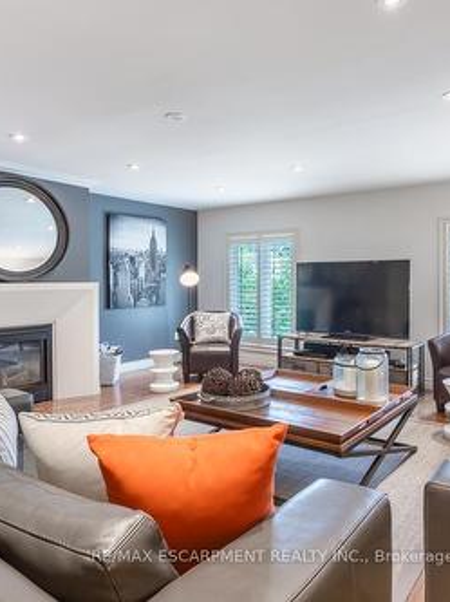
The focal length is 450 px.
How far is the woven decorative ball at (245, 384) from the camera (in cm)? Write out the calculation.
Endpoints: (230, 384), (265, 384)
True size ~ 22.1 cm
Apparent size = 265 - 230 = 35 px
Distance = focal length * true size / apparent size = 450 * 22.1 / 35 = 284.1 cm
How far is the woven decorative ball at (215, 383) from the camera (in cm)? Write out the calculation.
Endpoints: (201, 380), (232, 380)
True size ~ 19.9 cm
Apparent size = 232 - 201 = 31 px
Distance = focal length * true size / apparent size = 450 * 19.9 / 31 = 288.9 cm
